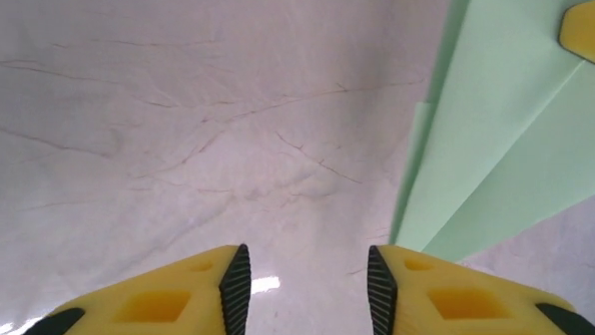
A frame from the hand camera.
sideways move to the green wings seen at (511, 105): 8.0cm right
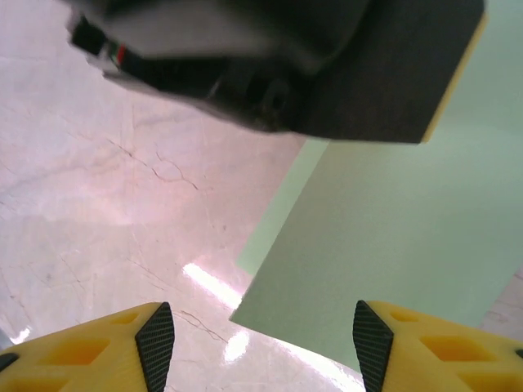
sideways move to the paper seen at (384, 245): 5.3cm right
